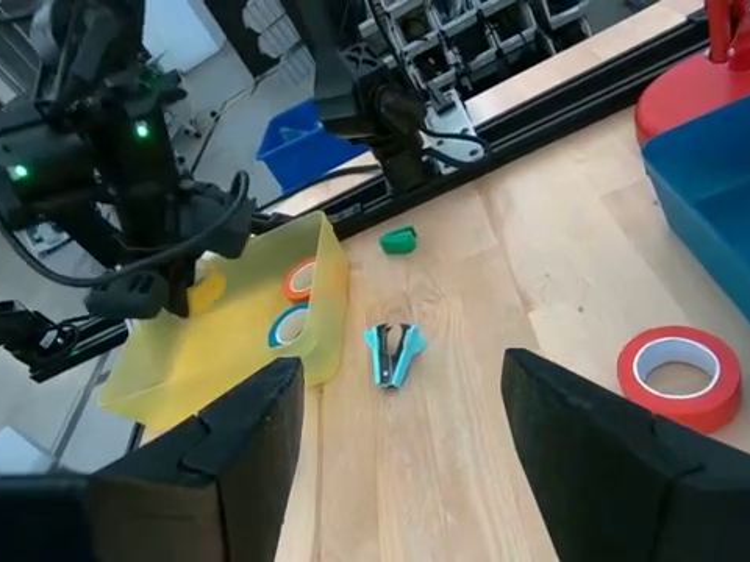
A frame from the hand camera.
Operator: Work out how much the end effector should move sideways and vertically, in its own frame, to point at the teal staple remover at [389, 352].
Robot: 0.021m to the right; 0.157m down
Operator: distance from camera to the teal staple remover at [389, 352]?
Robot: 0.443m
